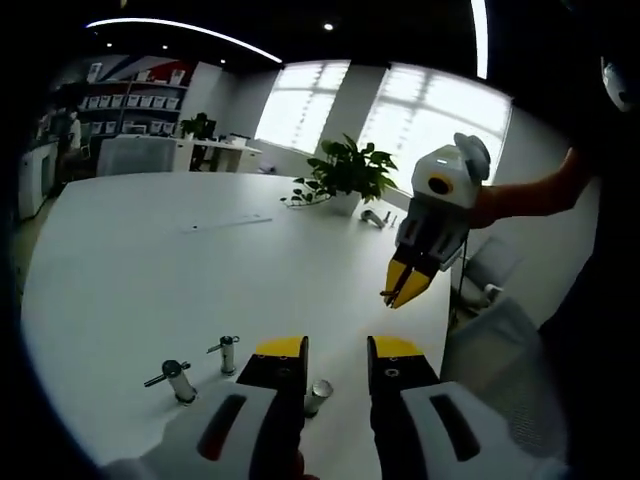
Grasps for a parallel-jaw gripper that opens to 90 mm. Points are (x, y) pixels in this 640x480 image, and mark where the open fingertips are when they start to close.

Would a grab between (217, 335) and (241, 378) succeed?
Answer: Yes

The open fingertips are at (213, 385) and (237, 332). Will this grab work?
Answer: Yes

